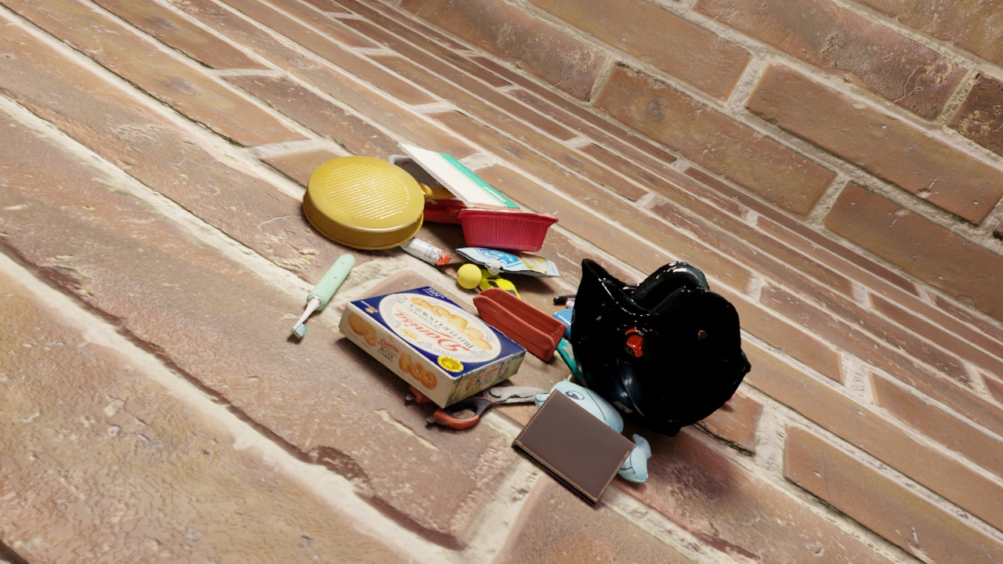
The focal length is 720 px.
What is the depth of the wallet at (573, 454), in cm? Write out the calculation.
Edge pixels: (532, 415), (615, 475)
True span parallel to the image plane ≈ 12.4 cm
Apparent span = √((615 - 532)² + (475 - 415)²) = 102 px
Depth = focal length × true span / apparent span = 720 × 12.4 / 102 = 87.5 cm
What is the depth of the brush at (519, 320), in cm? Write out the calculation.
Edge pixels: (475, 295), (557, 345)
True span parallel to the image plane ≈ 14.4 cm
Apparent span = √((557 - 475)² + (345 - 295)²) = 96 px
Depth = focal length × true span / apparent span = 720 × 14.4 / 96 = 108.0 cm
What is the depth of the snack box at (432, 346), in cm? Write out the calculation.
Edge pixels: (361, 299), (490, 387)
True span parallel to the image plane ≈ 20.4 cm
Apparent span = √((490 - 361)² + (387 - 299)²) = 156 px
Depth = focal length × true span / apparent span = 720 × 20.4 / 156 = 94.2 cm
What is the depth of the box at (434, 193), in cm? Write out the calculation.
Edge pixels: (387, 159), (459, 224)
True span parallel to the image plane ≈ 18.6 cm
Apparent span = √((459 - 387)² + (224 - 159)²) = 97 px
Depth = focal length × true span / apparent span = 720 × 18.6 / 97 = 138.1 cm
